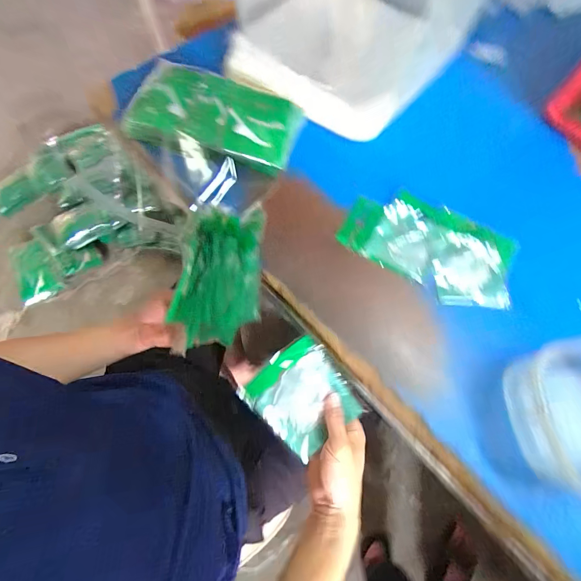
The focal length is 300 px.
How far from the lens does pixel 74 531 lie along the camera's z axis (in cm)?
37.5

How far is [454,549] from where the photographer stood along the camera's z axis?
931 mm

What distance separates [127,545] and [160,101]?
662 millimetres

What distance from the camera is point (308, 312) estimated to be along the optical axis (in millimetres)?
426

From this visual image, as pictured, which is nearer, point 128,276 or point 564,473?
point 564,473

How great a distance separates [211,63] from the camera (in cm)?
61.2

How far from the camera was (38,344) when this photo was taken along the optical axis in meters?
0.406

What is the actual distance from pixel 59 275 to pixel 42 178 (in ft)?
1.601

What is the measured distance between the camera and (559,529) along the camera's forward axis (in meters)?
0.363

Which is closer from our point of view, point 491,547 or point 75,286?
point 491,547

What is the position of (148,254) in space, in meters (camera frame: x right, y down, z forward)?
(-0.582, -0.146, 1.242)

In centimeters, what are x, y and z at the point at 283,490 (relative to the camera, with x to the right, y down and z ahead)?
(-1.2, 36.3, 54.9)

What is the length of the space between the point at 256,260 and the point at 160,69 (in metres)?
0.467

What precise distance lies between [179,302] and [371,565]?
3.367ft

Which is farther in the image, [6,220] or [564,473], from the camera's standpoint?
[6,220]

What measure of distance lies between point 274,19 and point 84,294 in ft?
3.895

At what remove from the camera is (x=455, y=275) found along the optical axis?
1.507ft

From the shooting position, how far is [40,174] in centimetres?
131.3

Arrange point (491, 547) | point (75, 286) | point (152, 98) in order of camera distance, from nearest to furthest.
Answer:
1. point (152, 98)
2. point (491, 547)
3. point (75, 286)

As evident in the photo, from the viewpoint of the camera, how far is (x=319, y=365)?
391 millimetres

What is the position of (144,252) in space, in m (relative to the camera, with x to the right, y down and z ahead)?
(-0.597, -0.157, 1.242)

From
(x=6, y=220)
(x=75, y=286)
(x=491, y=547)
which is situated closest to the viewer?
(x=491, y=547)

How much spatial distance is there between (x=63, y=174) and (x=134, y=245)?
477 mm
